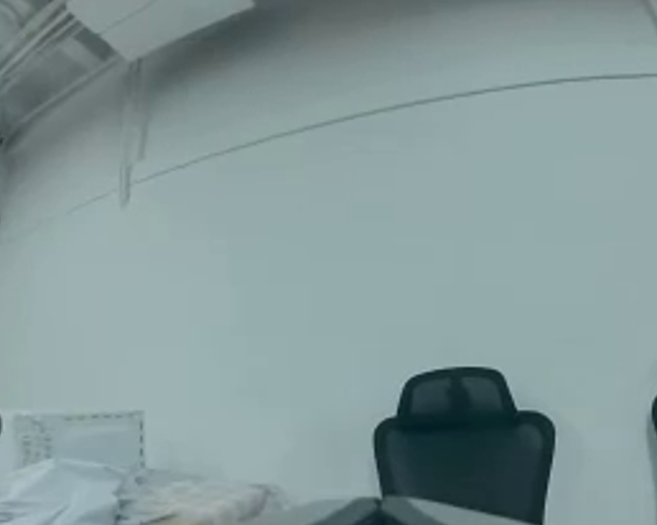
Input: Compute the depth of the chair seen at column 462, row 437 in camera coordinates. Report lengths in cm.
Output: about 95.6 centimeters
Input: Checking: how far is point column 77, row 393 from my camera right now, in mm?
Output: about 1825 millimeters
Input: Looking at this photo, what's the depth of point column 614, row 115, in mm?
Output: about 1125 millimeters
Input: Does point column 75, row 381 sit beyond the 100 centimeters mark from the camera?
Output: yes
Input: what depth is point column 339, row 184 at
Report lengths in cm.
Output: about 148.4 centimeters
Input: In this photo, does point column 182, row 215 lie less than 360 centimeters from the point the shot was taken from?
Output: yes
